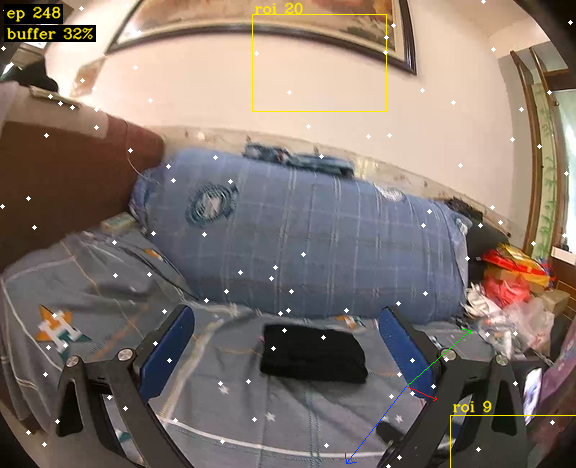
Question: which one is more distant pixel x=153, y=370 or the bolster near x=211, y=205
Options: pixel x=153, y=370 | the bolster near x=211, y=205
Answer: the bolster near x=211, y=205

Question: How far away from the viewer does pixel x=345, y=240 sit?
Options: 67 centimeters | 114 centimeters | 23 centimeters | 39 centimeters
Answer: 67 centimeters

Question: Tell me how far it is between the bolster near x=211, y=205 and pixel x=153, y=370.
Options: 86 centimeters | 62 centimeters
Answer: 62 centimeters

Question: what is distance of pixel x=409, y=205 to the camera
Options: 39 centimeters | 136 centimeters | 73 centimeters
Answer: 73 centimeters

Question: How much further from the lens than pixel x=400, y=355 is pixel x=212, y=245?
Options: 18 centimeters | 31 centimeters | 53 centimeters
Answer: 53 centimeters

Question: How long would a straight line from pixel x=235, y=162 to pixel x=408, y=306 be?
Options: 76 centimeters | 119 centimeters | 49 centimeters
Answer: 76 centimeters

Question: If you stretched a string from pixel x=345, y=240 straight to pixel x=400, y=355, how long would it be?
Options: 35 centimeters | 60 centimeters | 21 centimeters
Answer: 60 centimeters

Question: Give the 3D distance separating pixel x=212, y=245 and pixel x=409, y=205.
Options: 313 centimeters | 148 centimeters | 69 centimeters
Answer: 69 centimeters

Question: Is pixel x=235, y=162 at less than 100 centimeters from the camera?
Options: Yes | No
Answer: Yes

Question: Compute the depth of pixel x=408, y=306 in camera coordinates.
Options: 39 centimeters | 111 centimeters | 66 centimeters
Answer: 66 centimeters

